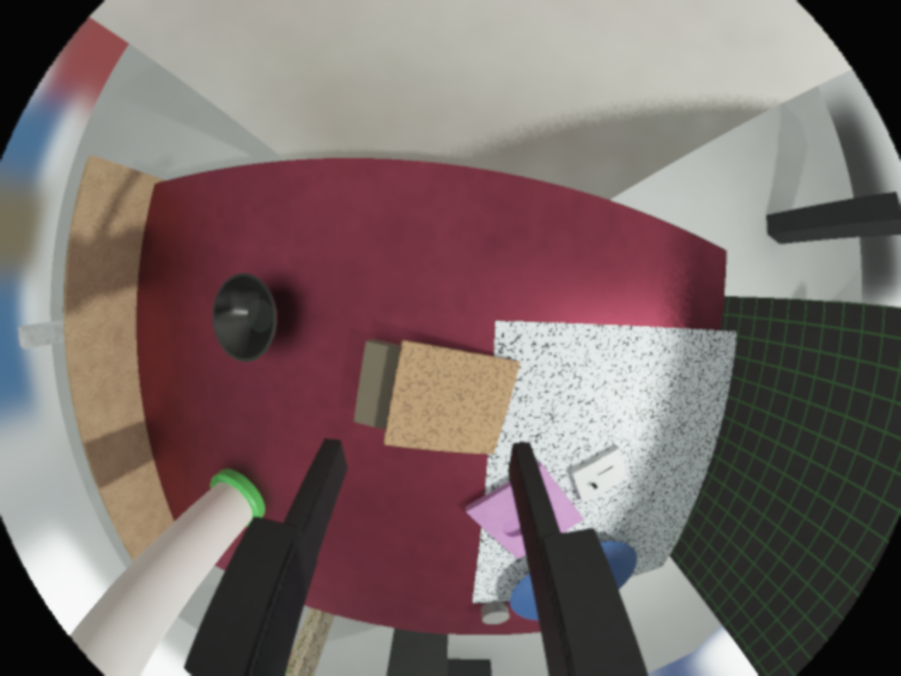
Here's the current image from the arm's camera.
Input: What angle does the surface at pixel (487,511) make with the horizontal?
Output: About 0 deg
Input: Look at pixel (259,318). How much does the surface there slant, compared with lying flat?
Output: About 0 deg
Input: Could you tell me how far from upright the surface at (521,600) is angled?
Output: About 66 deg
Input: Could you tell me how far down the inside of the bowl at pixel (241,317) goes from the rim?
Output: About 3.3cm
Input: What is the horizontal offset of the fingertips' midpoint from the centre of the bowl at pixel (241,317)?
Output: About 20.9cm
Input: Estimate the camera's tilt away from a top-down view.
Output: About 7 deg
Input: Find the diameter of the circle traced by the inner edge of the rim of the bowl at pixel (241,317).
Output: About 8.4cm
